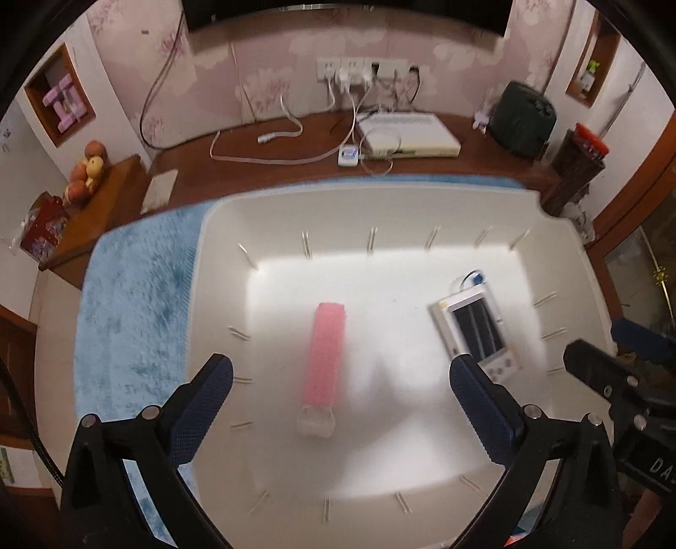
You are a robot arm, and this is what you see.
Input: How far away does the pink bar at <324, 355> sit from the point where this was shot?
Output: 18.9cm
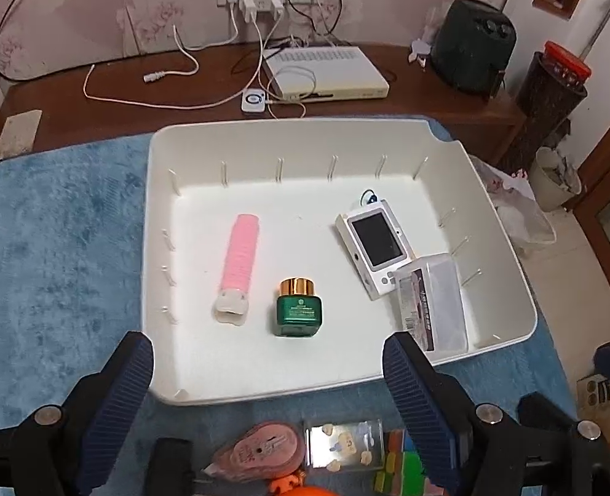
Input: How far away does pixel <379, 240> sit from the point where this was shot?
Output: 36.4cm
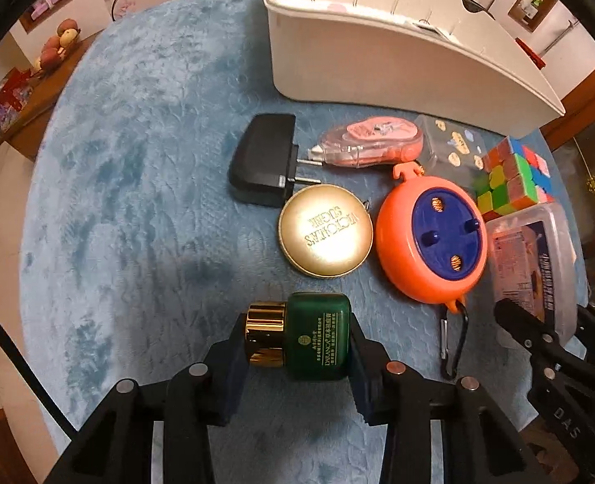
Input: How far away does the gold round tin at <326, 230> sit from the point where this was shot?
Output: 13.4cm
